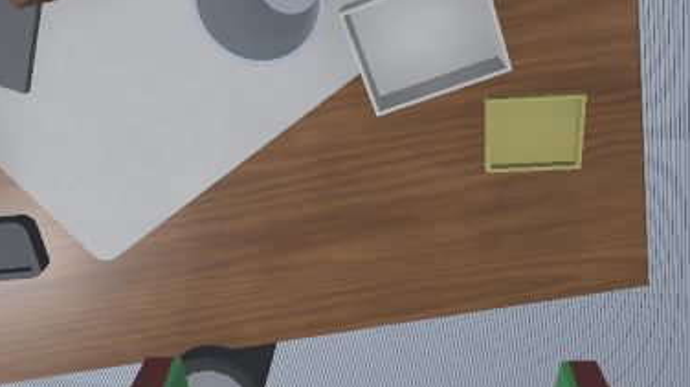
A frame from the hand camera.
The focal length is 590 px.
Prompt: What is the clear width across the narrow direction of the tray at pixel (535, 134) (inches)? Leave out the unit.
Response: 2

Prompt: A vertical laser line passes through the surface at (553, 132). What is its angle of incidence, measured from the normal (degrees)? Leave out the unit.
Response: 0

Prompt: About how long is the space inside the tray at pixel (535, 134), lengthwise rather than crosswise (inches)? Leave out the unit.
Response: 3

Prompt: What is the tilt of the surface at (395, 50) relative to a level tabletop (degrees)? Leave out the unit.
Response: 0

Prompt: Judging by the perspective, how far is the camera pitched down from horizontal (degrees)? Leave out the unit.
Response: 65

